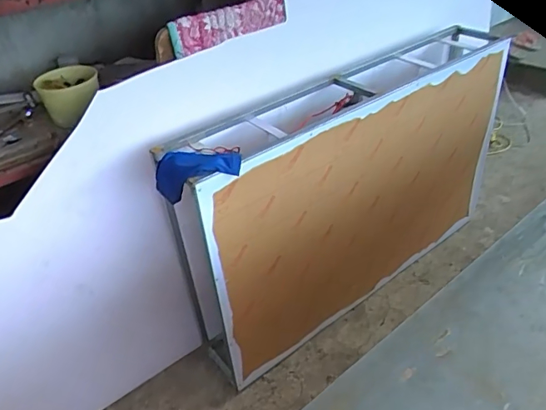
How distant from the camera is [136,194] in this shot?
1.224 m

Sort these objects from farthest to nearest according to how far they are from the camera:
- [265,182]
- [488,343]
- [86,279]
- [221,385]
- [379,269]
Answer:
1. [379,269]
2. [221,385]
3. [86,279]
4. [265,182]
5. [488,343]

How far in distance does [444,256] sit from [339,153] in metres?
0.888

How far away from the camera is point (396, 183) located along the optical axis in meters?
1.558

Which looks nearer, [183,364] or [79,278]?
[79,278]

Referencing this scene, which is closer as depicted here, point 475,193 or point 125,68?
point 125,68

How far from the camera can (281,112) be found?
136.9 cm

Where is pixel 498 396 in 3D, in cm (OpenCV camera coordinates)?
(29.2, 24.8, 62.6)

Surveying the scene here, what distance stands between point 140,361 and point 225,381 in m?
0.286

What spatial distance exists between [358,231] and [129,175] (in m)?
0.716

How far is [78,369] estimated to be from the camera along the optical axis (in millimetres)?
1466

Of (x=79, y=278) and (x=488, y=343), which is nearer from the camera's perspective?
(x=488, y=343)

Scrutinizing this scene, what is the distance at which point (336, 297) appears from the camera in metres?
1.593

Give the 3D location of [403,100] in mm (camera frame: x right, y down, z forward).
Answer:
(382, -306, 1417)

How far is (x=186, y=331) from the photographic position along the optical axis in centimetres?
157.1

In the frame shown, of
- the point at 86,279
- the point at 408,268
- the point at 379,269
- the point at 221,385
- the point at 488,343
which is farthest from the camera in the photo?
the point at 408,268

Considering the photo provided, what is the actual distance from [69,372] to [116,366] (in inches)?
5.55

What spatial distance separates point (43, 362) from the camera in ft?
4.550

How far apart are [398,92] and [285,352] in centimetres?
86.0

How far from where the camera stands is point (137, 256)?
1319mm

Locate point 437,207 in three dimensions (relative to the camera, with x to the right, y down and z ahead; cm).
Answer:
(60.9, 1.1, 179.0)

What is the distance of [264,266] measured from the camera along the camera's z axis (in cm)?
132.2

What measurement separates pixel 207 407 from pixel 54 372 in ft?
1.513
